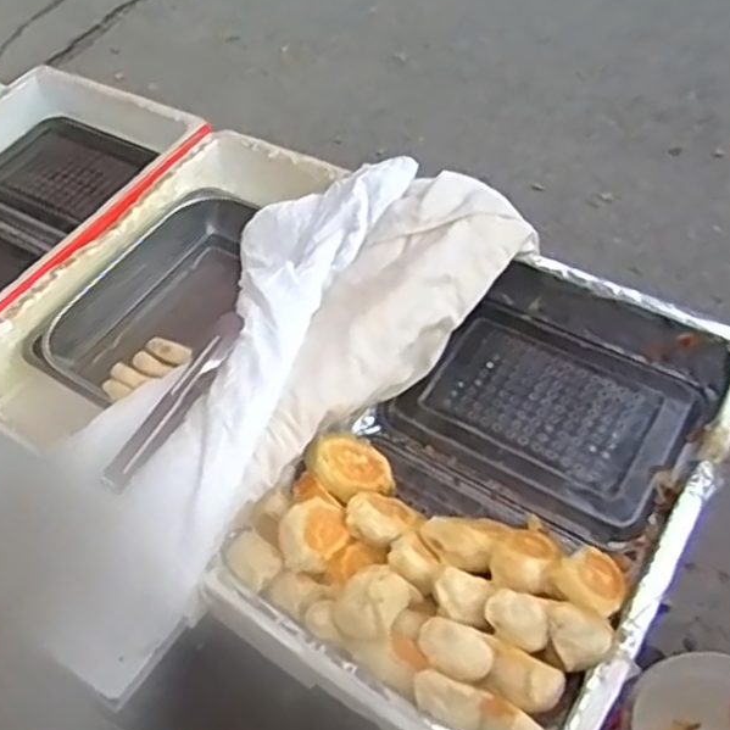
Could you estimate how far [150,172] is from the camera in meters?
1.20

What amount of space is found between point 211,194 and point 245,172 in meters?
0.09

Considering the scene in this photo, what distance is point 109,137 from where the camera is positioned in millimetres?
1406

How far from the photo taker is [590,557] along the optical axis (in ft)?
2.84

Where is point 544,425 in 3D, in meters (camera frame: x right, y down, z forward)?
(0.214, 0.072, 1.006)

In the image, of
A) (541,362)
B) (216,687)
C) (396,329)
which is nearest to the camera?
(396,329)

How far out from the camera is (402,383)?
95.7cm

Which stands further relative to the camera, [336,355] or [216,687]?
[216,687]

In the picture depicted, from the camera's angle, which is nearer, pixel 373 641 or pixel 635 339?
pixel 373 641

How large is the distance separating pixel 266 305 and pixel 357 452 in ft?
0.67

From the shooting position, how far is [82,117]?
4.720 feet

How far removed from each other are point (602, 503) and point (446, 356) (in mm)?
271

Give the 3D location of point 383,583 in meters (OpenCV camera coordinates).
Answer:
(0.016, 0.203, 0.778)

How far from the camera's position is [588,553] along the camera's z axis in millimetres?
872

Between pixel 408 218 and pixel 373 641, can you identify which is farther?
pixel 408 218

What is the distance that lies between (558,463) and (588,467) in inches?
1.27

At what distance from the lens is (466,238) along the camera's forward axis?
3.351ft

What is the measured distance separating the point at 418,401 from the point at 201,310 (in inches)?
13.51

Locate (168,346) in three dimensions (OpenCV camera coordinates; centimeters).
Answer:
(-24.6, -2.4, 100.1)

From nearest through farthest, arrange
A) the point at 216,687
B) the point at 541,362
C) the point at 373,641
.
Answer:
the point at 373,641 → the point at 541,362 → the point at 216,687

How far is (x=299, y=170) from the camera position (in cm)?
121.2

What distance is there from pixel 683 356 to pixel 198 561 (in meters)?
0.64

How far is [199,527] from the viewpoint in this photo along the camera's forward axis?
0.80 m
